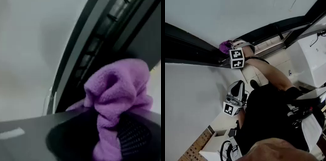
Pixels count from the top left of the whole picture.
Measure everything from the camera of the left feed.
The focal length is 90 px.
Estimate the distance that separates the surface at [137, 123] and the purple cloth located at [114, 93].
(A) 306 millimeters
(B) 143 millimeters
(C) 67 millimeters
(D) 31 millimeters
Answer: D
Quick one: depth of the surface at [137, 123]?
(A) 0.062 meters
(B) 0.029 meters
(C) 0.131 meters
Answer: A
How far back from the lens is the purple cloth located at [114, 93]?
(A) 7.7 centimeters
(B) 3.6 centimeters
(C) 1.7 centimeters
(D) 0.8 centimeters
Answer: A
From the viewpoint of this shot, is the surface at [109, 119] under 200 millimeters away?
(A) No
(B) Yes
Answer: B
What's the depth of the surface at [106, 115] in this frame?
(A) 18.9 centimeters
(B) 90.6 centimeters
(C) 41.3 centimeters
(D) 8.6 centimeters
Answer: D
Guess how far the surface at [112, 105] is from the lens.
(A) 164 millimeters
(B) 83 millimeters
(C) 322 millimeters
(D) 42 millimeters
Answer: B
